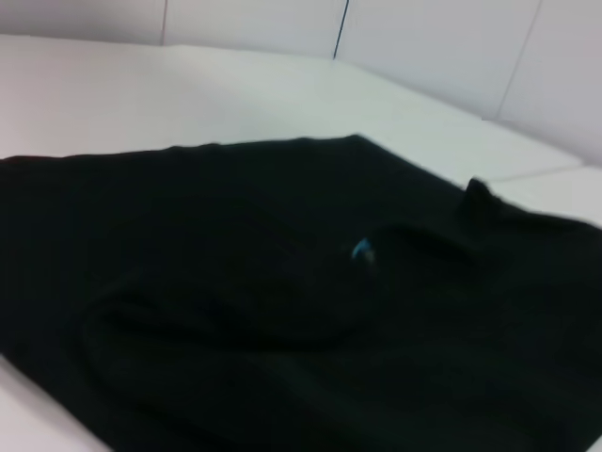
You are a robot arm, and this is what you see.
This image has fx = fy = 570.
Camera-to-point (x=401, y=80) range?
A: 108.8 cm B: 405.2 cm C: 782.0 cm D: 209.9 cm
A
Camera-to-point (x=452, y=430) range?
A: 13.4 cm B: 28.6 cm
B
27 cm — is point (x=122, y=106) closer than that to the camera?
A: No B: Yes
A
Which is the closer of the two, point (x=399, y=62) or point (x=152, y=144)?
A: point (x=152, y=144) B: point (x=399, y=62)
A
